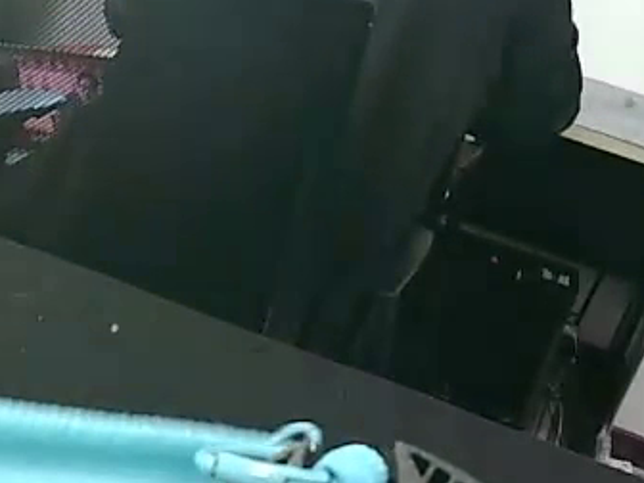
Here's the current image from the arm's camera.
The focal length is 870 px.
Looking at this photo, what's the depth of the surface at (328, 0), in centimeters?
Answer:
The surface at (328, 0) sits about 74.2 cm away.
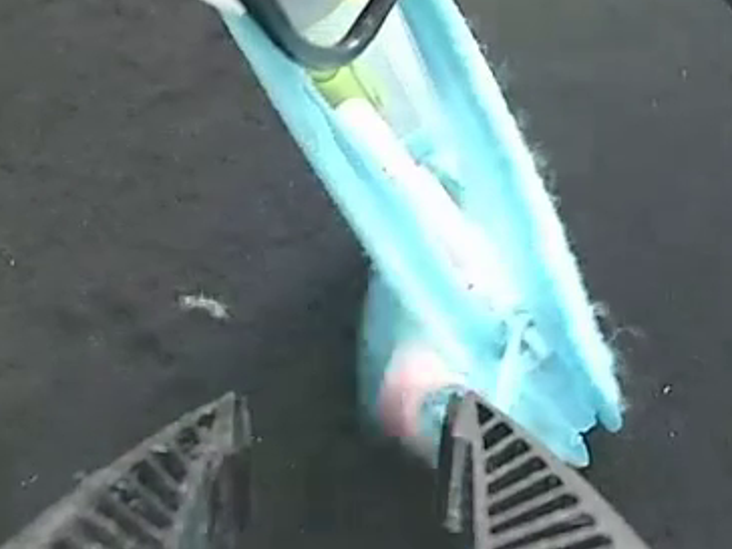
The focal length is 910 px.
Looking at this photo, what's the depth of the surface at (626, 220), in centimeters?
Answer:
The surface at (626, 220) sits about 40.6 cm away.
